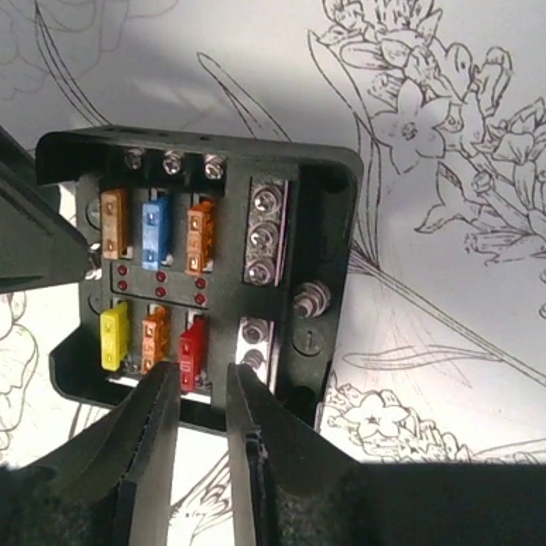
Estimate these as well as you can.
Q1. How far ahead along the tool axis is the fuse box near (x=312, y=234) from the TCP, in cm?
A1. 3.1

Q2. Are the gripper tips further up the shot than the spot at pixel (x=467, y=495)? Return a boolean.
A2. true

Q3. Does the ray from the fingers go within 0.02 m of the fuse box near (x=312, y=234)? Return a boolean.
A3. false

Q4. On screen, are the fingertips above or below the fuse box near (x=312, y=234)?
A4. below

